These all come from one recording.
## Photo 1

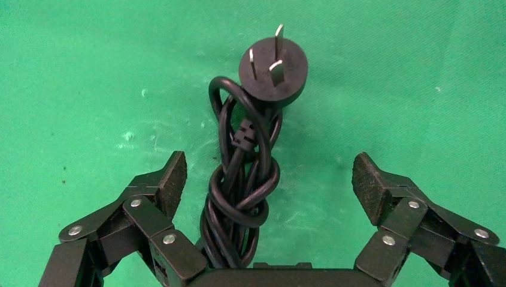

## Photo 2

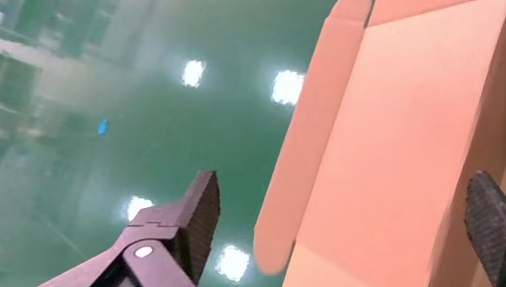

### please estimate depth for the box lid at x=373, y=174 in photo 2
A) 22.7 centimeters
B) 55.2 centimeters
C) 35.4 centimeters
C

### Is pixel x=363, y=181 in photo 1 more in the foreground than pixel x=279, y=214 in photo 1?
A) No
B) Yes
B

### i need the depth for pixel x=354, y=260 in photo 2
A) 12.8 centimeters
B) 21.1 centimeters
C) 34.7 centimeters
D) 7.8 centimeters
C

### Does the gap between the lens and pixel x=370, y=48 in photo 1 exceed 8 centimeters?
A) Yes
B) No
A

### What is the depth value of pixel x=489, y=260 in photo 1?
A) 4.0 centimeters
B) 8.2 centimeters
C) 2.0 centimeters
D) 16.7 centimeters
B

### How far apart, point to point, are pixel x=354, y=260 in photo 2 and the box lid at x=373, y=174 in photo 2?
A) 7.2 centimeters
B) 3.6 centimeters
A

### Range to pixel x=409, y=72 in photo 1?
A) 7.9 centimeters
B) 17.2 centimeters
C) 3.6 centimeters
B

